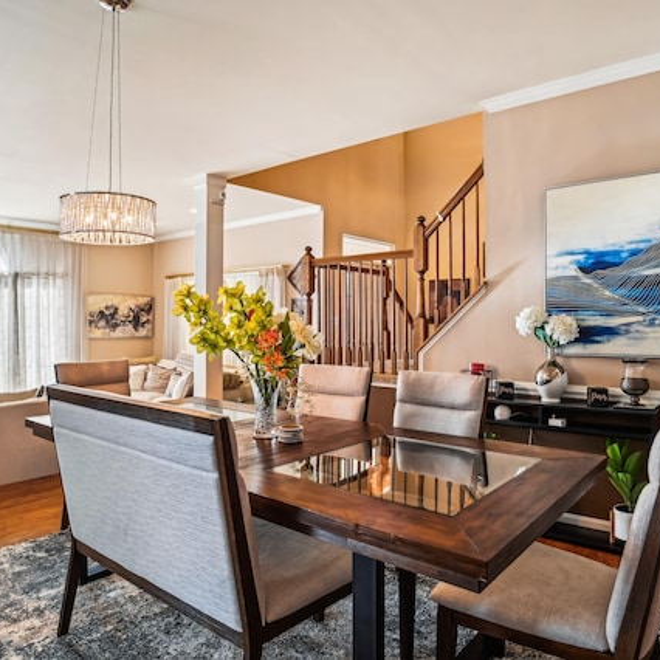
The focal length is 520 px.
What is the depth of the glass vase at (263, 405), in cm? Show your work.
Endpoints: (265, 379), (265, 439)
True size ≈ 24.7 cm
Size in the image = 439 - 379 = 60 px
Distance from the camera = focal length · true size / size in the image = 520 · 24.7 / 60 = 214.1 cm
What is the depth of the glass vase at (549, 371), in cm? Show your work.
Endpoints: (556, 349), (538, 394)
True size ≈ 27.9 cm
Size in the image = √((556 - 538)² + (394 - 349)²) = 48 px
Distance from the camera = focal length · true size / size in the image = 520 · 27.9 / 48 = 302.2 cm
